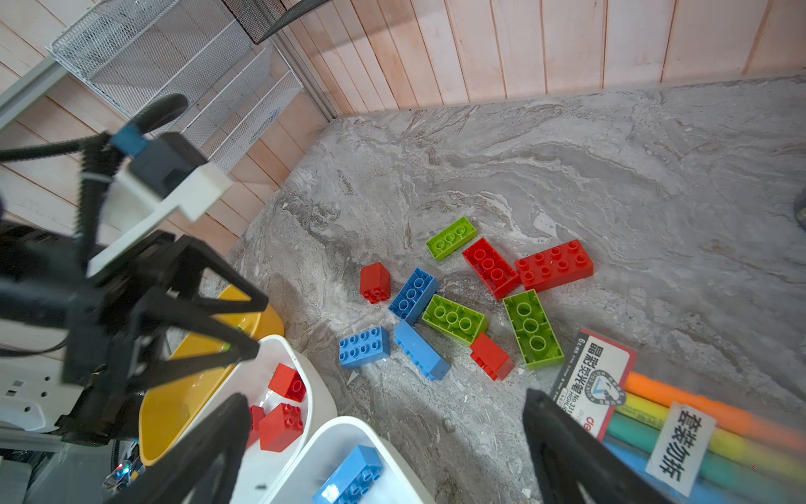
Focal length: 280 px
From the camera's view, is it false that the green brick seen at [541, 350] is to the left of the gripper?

yes

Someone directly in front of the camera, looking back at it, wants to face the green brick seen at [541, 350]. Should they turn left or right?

left

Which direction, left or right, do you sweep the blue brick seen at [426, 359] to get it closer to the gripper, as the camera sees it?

left

